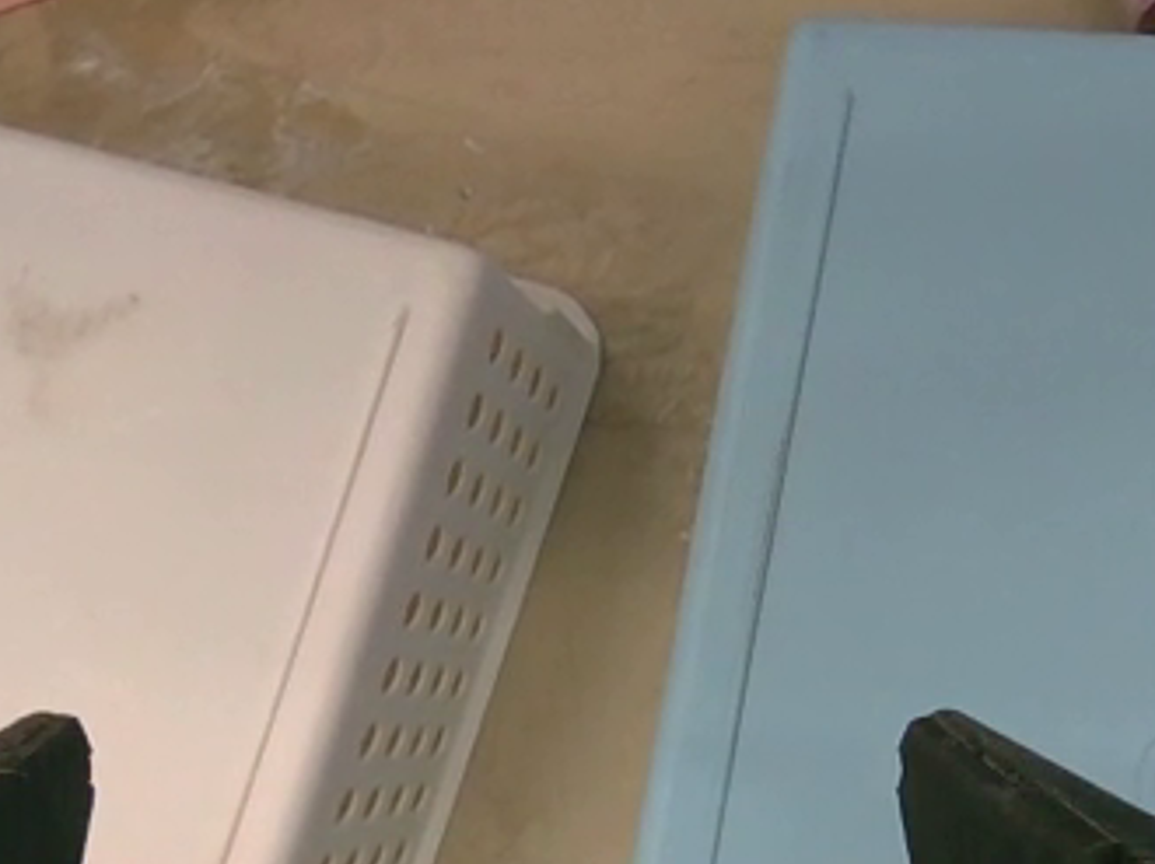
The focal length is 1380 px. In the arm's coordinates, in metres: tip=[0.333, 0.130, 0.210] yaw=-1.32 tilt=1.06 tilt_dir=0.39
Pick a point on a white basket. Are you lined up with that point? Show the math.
White basket: pixel (180, 463)
Spot straight below the gripper: (652, 763)
Offset right in the image ≈ -0.096 m
Offset up in the image ≈ 0.063 m
Image right, in the arm's axes = (cos(yaw), sin(yaw)) = (cos(-1.32), sin(-1.32)) = (0.248, -0.969)
Image up, in the arm's axes = (-sin(yaw), cos(yaw)) = (0.969, 0.248)
Move = offset right × image right + offset up × image up = -0.096 × (0.248, -0.969) + 0.063 × (0.969, 0.248) = (0.037, 0.109) m
Goal = tip + move = (0.333, 0.130) + (0.037, 0.109) = (0.370, 0.239) m
Length of the move = √(0.037² + 0.109²) = 0.115 m
Lined up (within 0.02 m)? 0.115 ≥ 0.02, so no
